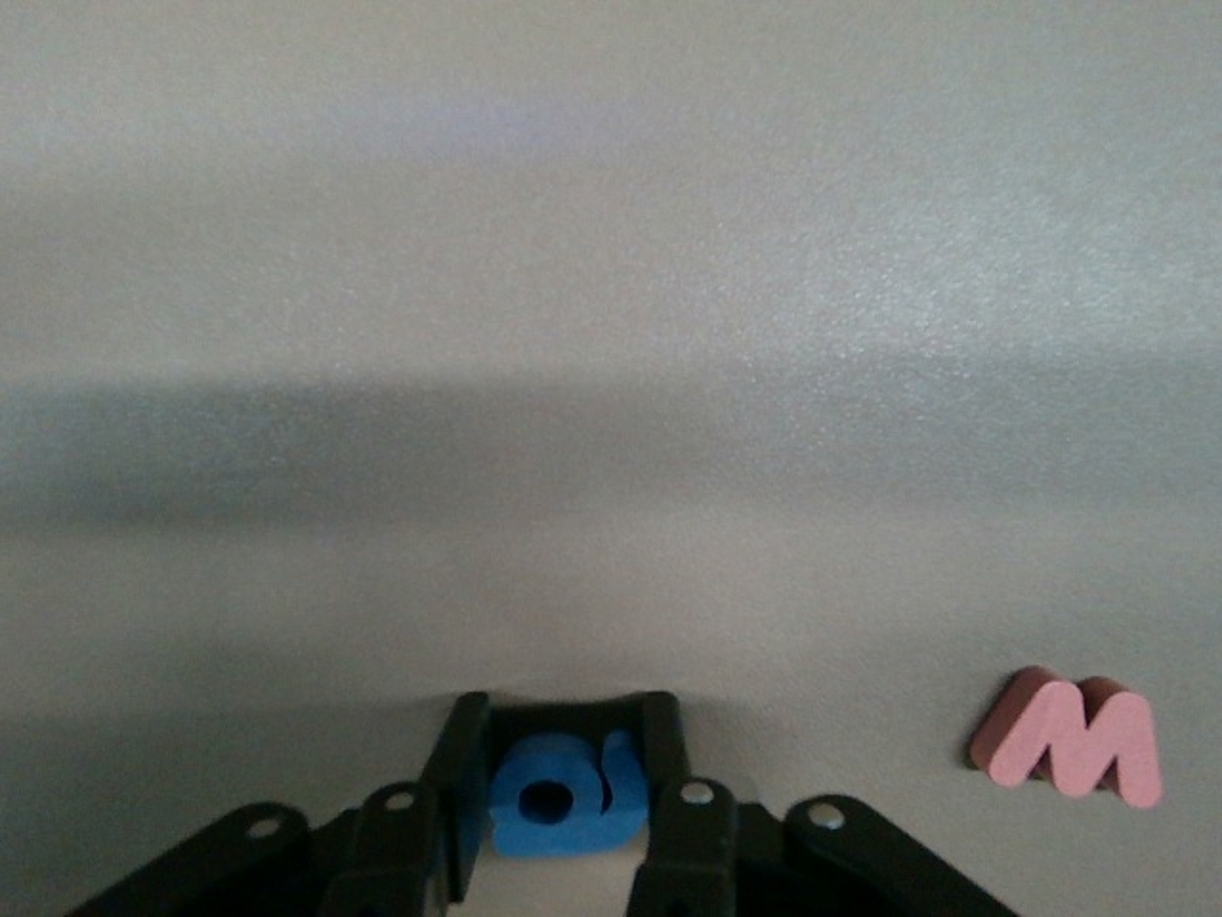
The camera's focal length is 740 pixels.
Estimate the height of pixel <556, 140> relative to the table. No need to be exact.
It's 0.00 m up.
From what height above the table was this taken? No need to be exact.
It's 0.15 m up.
